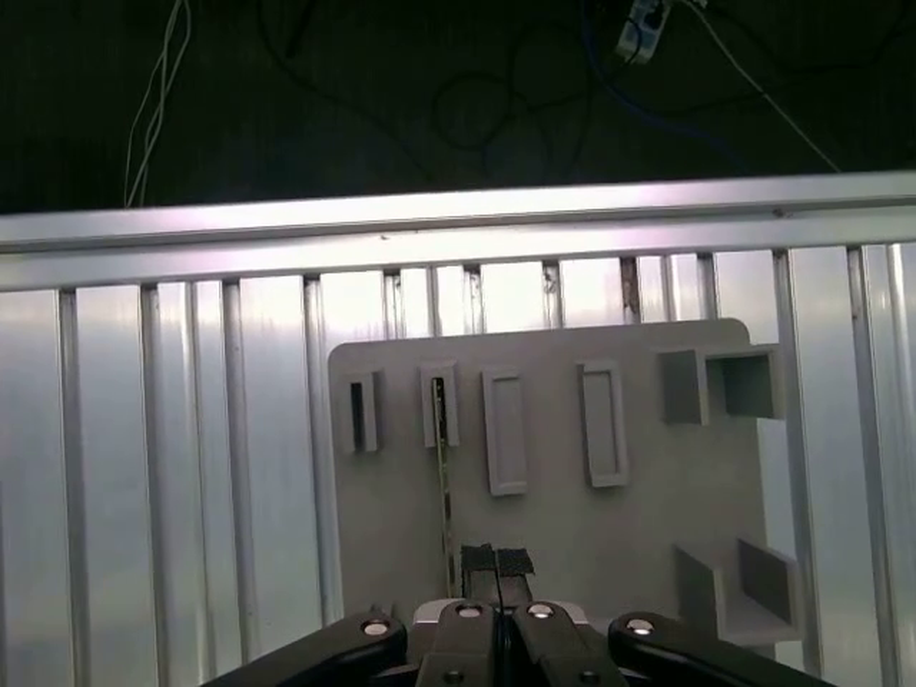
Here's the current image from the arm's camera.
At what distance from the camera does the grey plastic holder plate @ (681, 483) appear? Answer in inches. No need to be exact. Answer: 11in, roughly.
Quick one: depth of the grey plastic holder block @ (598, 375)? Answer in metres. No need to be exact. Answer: Somewhere near 0.27m.
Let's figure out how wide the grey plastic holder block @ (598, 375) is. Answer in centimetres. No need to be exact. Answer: About 2cm.
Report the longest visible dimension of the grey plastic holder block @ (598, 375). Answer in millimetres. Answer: It comes to about 58mm.
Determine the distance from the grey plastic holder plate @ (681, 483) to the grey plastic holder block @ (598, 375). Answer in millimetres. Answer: My estimate is 68mm.
